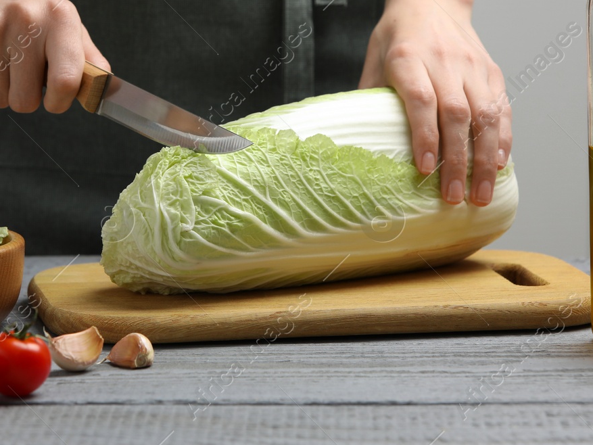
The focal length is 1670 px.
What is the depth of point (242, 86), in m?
1.217
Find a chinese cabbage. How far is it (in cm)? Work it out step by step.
Position in the image: (296, 205)
Opposite edges: (105, 227), (514, 178)
Span in pixels = √((514 − 105)² + (227 − 178)²) = 412 px
Physical span ≈ 25.4 cm
Distance from the camera = focal length × physical span ÷ span in pixels = 1670 × 25.4 ÷ 412 = 103.0 cm
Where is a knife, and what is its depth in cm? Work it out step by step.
Position in the image: (153, 115)
Opposite edges: (81, 84), (241, 149)
Span in pixels = √((241 − 81)² + (149 − 84)²) = 173 px
Physical span ≈ 10.6 cm
Distance from the camera = focal length × physical span ÷ span in pixels = 1670 × 10.6 ÷ 173 = 102.3 cm
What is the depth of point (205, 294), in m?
1.017
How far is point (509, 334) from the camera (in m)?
0.963
